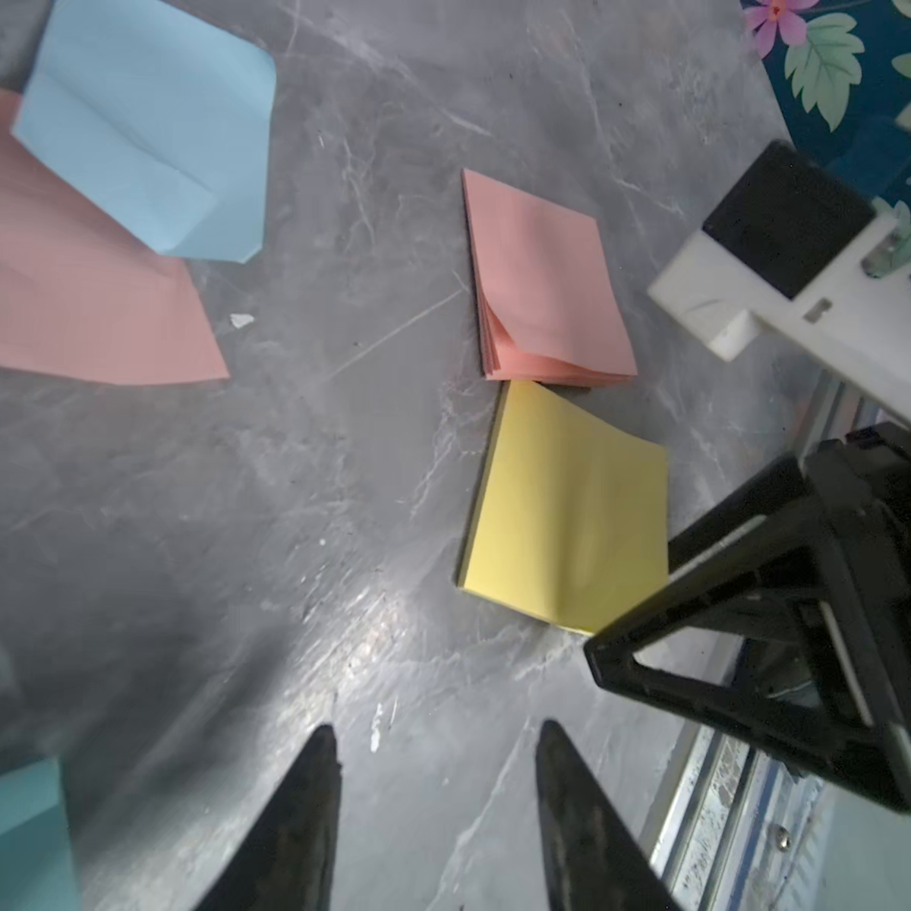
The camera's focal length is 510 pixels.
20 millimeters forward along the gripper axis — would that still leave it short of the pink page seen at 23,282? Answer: yes
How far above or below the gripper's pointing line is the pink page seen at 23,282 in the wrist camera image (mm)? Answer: up: 70 millimeters
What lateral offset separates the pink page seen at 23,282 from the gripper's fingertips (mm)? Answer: left: 92 millimeters
